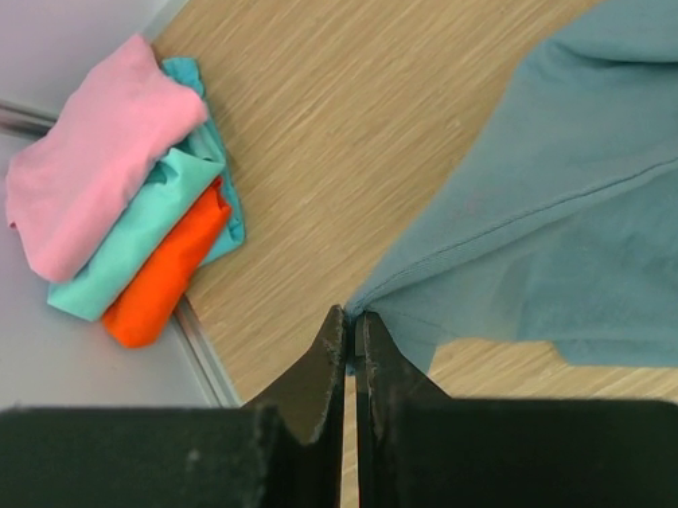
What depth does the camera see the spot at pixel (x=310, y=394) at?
Along the camera's viewing axis, the spot at pixel (x=310, y=394) is 3.4 inches out.
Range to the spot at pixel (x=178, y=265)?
The range from the camera to the spot at pixel (x=178, y=265) is 20.5 inches.
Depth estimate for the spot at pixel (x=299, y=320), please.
The spot at pixel (x=299, y=320) lies at roughly 20.2 inches from the camera.
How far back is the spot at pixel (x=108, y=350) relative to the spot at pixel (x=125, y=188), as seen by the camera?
Along the optical axis, the spot at pixel (x=108, y=350) lies beyond the spot at pixel (x=125, y=188) by 3.3 inches.
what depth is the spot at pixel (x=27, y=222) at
The photo places the spot at pixel (x=27, y=222) at a depth of 20.1 inches.
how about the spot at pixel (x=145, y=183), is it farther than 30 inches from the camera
no
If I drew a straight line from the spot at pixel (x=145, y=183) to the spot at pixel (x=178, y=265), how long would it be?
Measured point to point, the spot at pixel (x=145, y=183) and the spot at pixel (x=178, y=265) are 3.3 inches apart.
